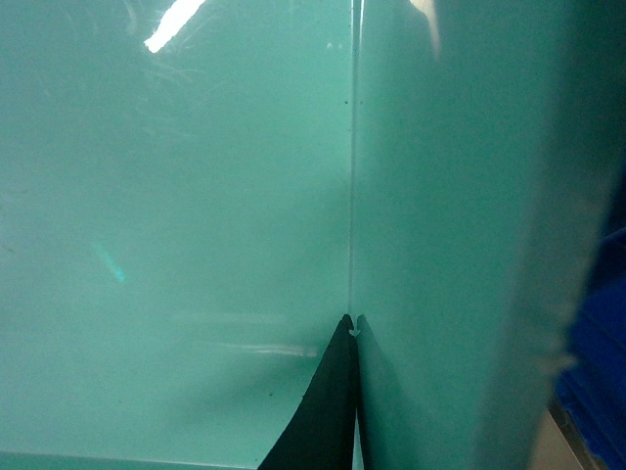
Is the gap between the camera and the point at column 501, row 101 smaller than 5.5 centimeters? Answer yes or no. yes
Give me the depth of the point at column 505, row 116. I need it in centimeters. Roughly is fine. 4
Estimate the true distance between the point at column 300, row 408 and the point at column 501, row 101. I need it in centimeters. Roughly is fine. 6
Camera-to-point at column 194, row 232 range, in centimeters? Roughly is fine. 11
